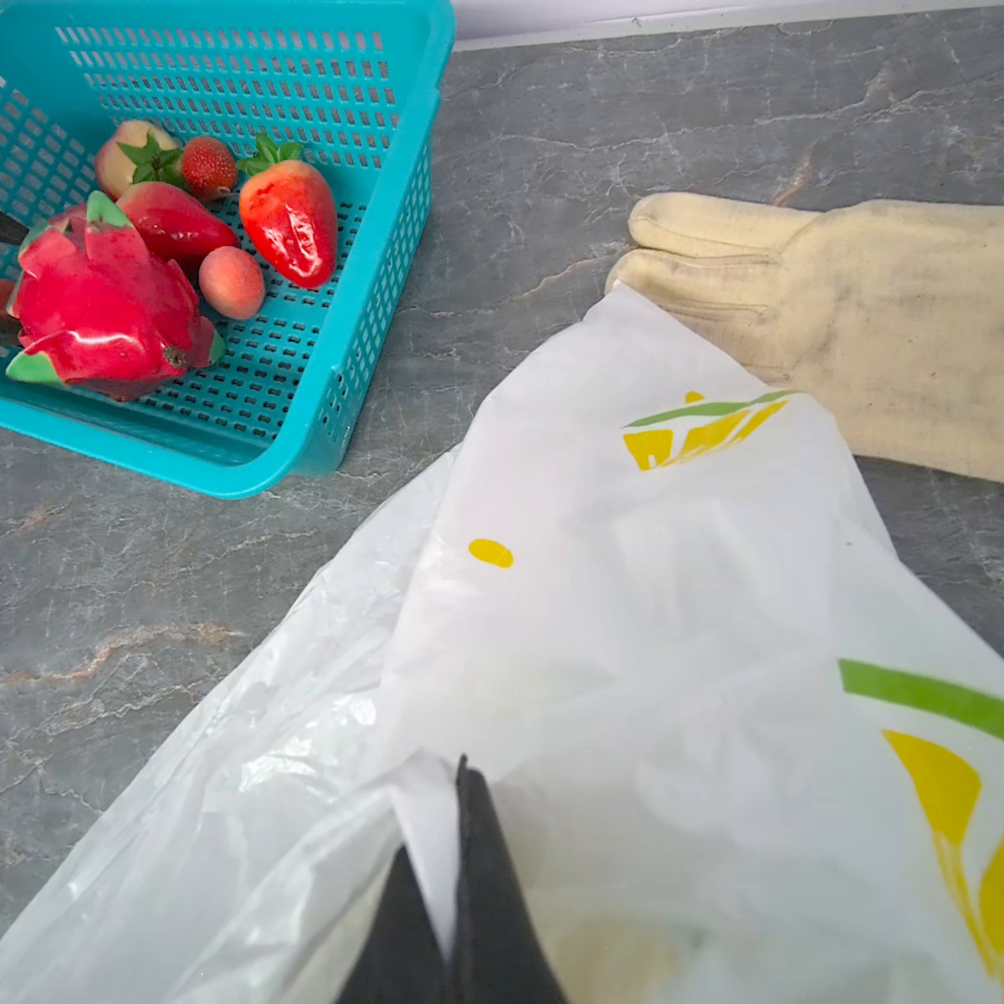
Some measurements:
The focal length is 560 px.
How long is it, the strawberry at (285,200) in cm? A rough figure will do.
approx. 9 cm

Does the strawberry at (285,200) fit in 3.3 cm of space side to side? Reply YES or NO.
NO

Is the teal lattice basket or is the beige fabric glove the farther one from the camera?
the teal lattice basket

